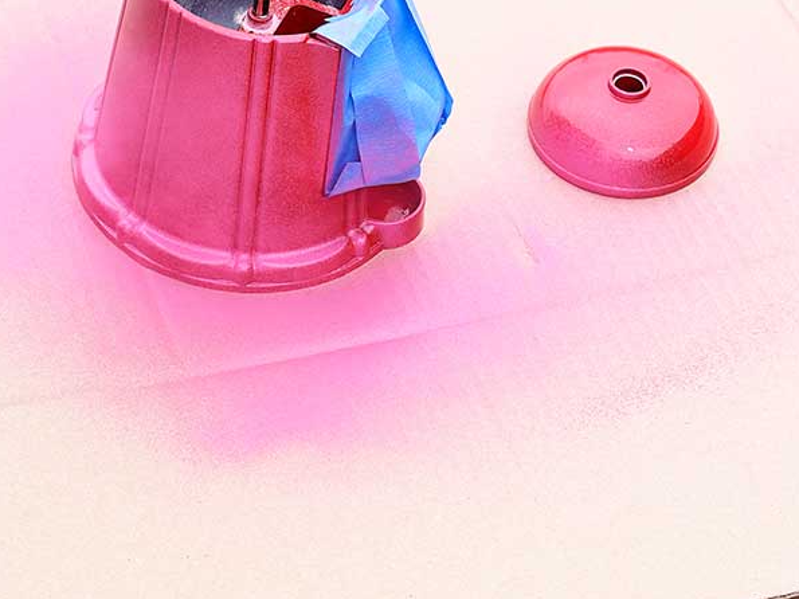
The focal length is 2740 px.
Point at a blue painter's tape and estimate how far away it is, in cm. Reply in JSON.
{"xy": [384, 78], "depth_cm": 105.0}
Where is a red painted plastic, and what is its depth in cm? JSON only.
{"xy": [234, 106], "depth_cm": 105.4}
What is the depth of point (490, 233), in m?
1.118
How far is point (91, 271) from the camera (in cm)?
110.7
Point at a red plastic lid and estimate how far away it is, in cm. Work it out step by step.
Position in the image: (623, 124)
Edge pixels: (532, 108), (715, 139)
Size in the image = sqrt((715 - 532)^2 + (139 - 108)^2) = 186 px
True size ≈ 7.7 cm
Distance = focal length * true size / size in the image = 2740 * 7.7 / 186 = 113.4 cm
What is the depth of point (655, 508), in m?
1.034
